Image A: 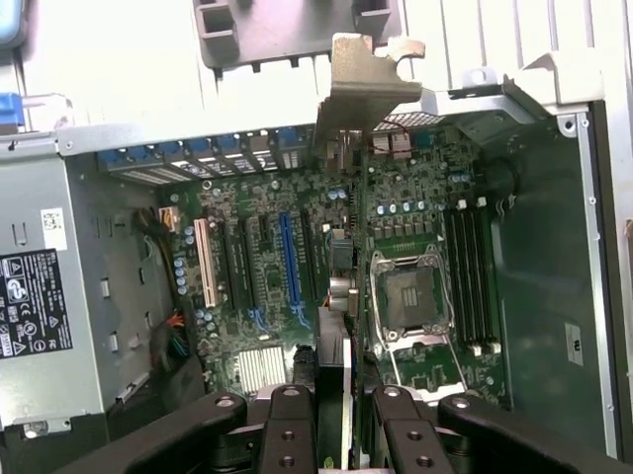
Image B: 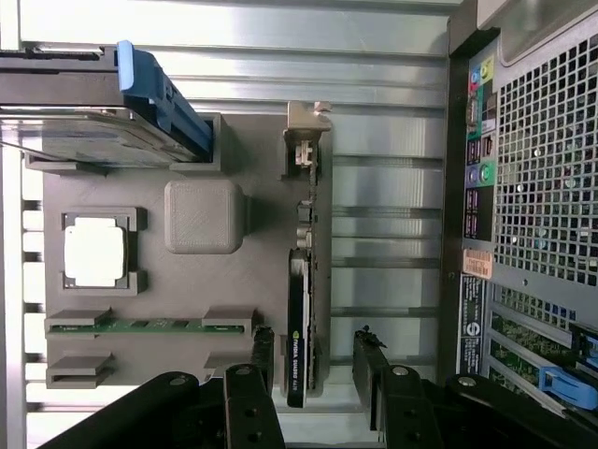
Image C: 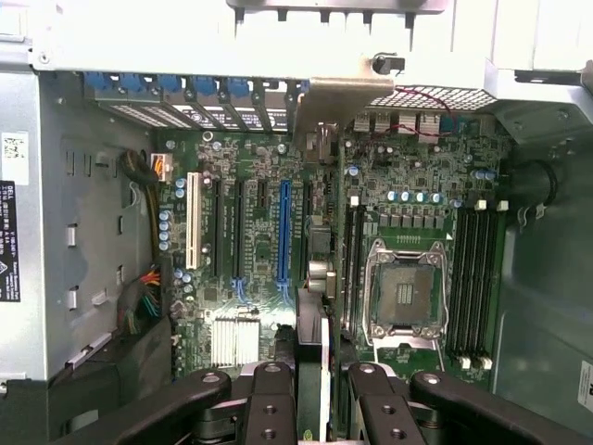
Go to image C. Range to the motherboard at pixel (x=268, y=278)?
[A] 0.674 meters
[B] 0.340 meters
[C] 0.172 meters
[B]

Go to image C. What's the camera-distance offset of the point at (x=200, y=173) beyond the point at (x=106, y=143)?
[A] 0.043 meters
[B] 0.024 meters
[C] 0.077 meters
[C]

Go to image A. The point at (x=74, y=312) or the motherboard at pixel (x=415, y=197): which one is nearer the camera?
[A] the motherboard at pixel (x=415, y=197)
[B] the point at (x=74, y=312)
[B]

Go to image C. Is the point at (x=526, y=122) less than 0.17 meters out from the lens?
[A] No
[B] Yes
[A]

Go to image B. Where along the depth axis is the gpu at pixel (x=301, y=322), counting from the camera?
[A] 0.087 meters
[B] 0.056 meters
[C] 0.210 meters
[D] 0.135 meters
[C]

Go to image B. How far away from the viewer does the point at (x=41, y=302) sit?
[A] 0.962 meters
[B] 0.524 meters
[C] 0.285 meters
[C]

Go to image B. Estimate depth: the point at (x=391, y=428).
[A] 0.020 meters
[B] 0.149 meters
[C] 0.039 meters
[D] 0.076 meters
[D]

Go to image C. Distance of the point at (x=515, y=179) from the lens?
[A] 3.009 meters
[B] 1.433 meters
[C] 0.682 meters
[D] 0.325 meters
[D]

